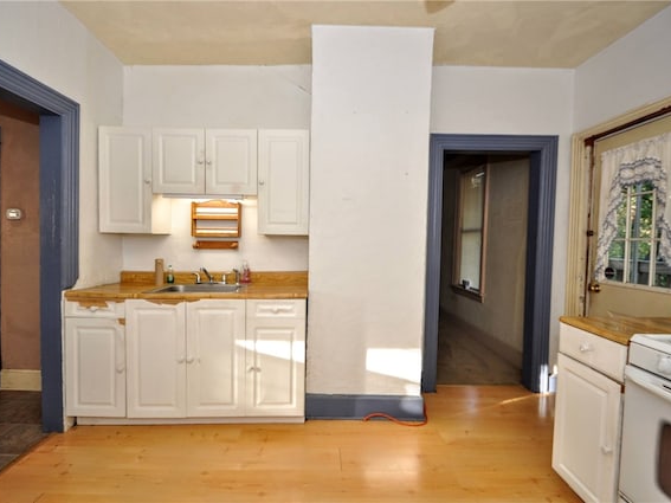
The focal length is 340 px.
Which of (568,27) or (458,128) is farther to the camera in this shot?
(458,128)

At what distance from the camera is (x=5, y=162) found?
8.63ft

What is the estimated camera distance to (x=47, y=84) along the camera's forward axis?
2.02 m

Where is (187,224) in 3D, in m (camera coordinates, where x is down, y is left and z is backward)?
(-0.23, 1.29, -2.88)

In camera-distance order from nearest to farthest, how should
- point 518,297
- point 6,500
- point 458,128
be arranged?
point 6,500 < point 458,128 < point 518,297

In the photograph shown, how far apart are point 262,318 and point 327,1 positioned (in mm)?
2085

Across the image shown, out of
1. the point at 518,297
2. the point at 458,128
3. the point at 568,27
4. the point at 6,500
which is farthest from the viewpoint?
the point at 518,297

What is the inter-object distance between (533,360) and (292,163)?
105 inches

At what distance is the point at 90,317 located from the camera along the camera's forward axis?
7.20 ft

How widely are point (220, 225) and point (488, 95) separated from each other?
2.54 meters

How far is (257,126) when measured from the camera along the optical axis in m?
2.87

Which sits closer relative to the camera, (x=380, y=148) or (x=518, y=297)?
(x=380, y=148)

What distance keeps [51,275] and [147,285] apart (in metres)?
0.67

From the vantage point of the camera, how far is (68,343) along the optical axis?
7.16 feet

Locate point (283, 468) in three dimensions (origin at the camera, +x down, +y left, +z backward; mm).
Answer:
(1236, 301, -1918)

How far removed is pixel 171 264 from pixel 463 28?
2896mm

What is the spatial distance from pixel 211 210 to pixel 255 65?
1.28 meters

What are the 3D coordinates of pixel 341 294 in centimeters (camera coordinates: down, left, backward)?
(31, -4, -244)

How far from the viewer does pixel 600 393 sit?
1.56 m

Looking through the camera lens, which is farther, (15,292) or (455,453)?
(15,292)

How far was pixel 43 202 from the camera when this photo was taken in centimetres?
216

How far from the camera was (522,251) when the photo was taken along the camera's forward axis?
11.6 ft

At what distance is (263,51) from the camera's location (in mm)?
2636
